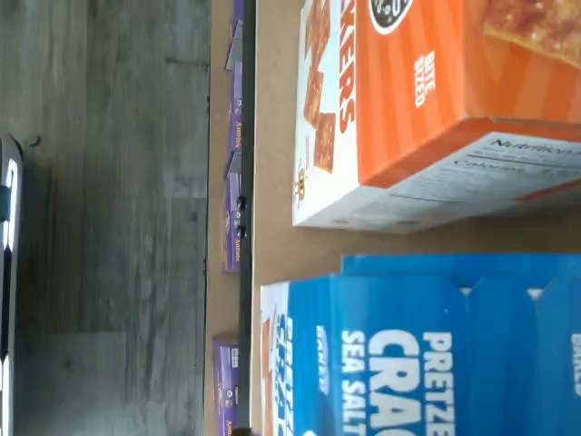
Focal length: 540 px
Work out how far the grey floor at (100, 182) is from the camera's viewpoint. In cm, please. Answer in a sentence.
The estimated depth of the grey floor at (100, 182) from the camera is 100.9 centimetres.

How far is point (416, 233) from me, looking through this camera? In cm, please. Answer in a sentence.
Point (416, 233) has a depth from the camera of 34.3 centimetres.

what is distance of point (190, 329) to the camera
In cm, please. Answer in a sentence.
The distance between the lens and point (190, 329) is 100.6 centimetres.

